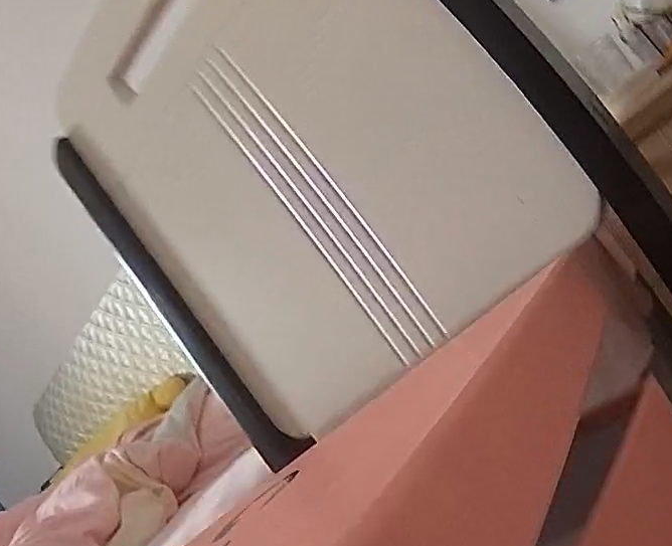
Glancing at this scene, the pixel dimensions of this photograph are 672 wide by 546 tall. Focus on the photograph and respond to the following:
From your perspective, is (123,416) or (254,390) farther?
(123,416)

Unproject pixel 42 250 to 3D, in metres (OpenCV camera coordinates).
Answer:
(-0.823, -0.086, 2.022)

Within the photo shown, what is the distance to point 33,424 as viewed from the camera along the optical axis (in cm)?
240.1

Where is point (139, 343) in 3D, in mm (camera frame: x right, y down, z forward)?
(-489, 168, 1824)

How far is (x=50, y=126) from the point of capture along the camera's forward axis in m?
1.830

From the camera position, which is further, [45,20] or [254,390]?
[45,20]

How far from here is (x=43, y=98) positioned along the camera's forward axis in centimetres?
180.9

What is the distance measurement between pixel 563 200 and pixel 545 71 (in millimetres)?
66

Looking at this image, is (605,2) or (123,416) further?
(123,416)

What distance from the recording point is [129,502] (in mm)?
1041

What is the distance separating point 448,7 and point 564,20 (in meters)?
0.907

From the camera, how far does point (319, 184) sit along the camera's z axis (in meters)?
0.452

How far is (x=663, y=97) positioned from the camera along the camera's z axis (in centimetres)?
73.3

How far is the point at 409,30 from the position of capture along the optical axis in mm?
386

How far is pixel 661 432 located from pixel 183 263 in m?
0.357

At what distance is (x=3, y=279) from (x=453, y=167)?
2.079m

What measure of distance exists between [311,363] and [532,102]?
23.2cm

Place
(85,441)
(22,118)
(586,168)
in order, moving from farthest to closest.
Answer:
1. (85,441)
2. (22,118)
3. (586,168)

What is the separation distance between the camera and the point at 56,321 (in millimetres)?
2105

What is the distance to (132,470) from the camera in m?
1.112

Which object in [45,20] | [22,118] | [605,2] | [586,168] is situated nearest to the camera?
[586,168]

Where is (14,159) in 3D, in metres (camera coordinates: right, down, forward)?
(-0.877, -0.346, 1.944)

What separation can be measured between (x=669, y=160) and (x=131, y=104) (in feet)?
1.802
